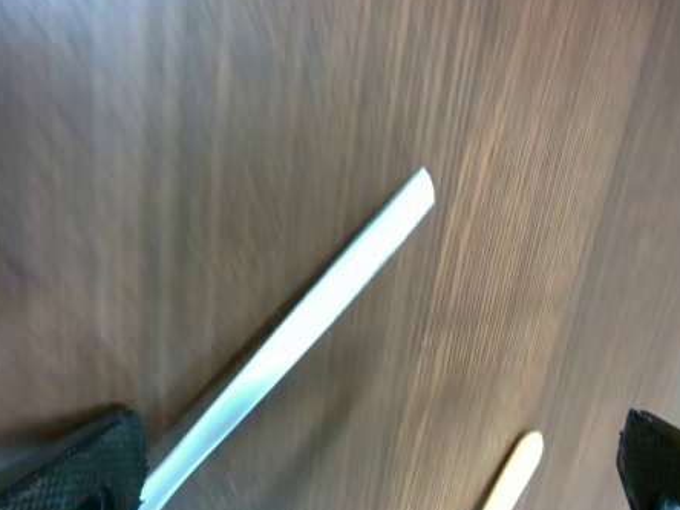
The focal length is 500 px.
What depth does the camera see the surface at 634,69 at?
roughly 7.9 in

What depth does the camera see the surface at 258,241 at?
roughly 4.4 in

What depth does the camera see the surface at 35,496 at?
roughly 2.8 in

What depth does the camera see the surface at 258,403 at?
roughly 4.9 in

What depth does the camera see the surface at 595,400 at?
roughly 11.5 in

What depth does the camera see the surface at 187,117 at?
roughly 3.8 in

